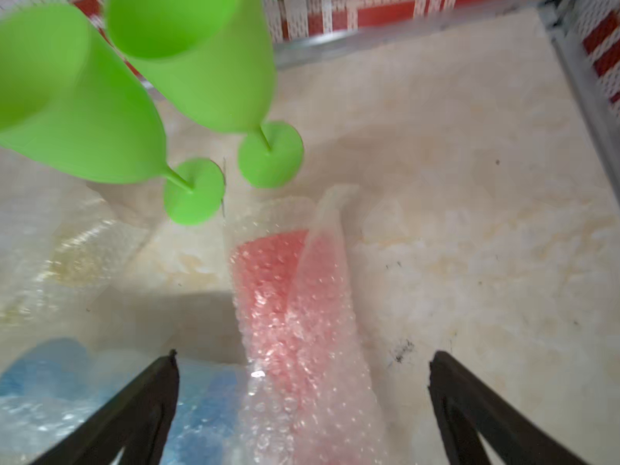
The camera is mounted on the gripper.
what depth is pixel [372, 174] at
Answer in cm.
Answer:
27.8 centimeters
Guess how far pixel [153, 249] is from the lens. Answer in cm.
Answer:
28.8 centimeters
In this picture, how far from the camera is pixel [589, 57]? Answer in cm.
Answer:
28.6 centimeters
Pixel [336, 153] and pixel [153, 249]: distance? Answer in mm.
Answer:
230 millimeters
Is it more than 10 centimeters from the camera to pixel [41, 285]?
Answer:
yes
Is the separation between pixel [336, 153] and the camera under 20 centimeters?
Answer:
no
